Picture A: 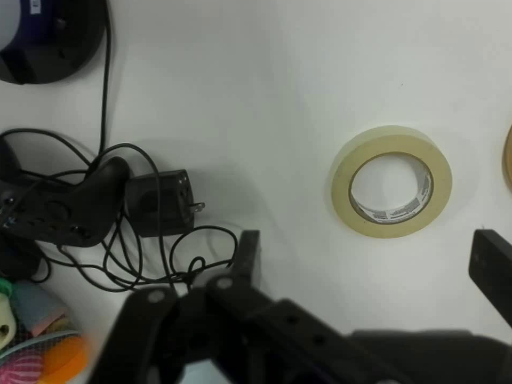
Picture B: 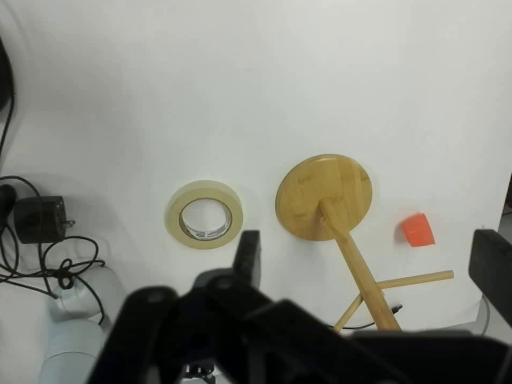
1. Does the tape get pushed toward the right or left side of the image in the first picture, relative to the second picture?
Right.
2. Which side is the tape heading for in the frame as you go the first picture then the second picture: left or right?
Left.
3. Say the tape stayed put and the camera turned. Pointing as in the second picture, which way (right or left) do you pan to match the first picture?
Left.
